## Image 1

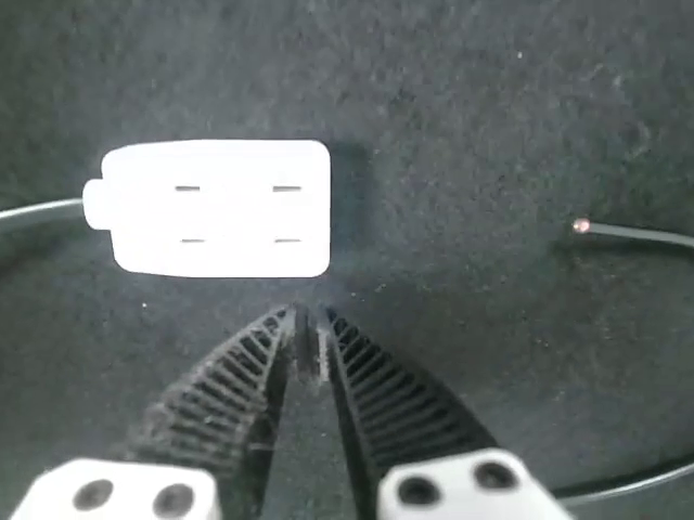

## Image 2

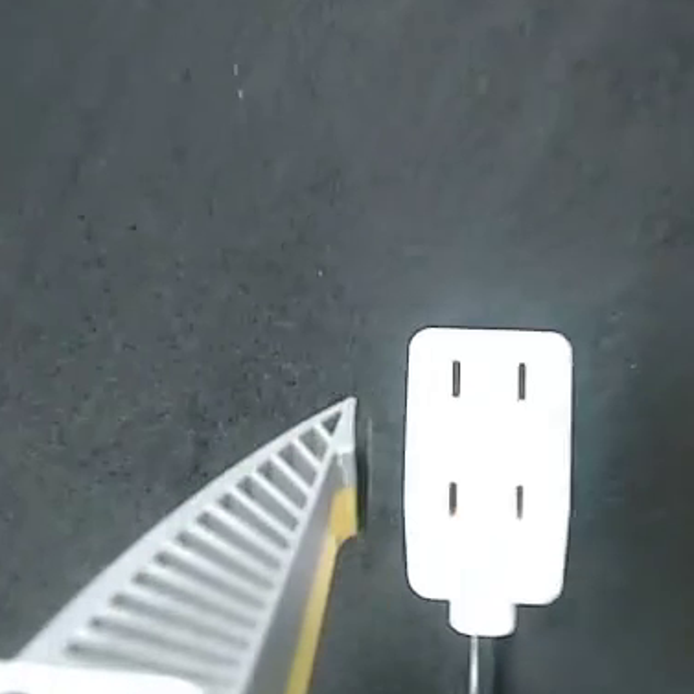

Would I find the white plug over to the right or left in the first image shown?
left
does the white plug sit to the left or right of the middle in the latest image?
right
